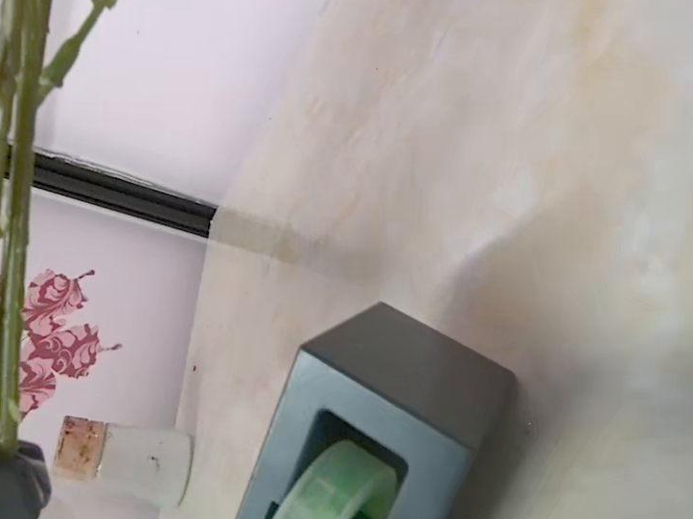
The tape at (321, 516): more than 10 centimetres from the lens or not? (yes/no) yes
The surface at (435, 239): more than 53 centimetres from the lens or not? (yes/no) no
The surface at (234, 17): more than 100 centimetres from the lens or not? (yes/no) no
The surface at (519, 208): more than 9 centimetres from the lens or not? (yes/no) yes
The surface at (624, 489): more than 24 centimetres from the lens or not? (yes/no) no
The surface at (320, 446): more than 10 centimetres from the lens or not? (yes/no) yes
